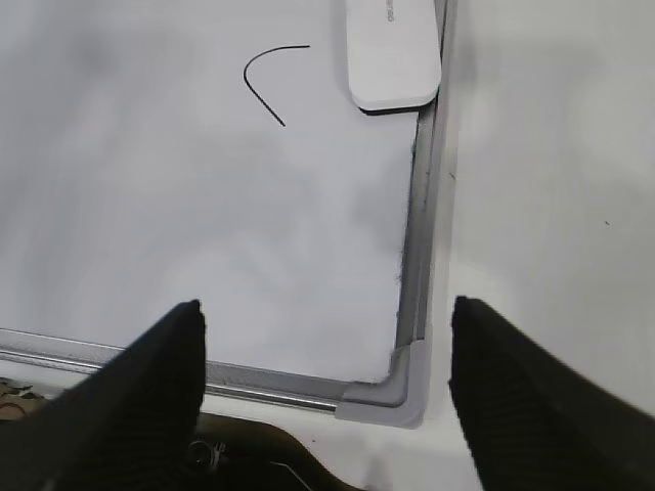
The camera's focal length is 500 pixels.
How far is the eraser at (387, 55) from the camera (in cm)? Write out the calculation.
Actual size ≈ 6.2 cm
Edges: (347, 55), (439, 55)
Size in the image = 439 - 347 = 92 px
Distance = focal length * actual size / size in the image = 500 * 6.2 / 92 = 33.7 cm
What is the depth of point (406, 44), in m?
0.34
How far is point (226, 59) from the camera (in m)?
0.39
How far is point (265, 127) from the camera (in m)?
0.36
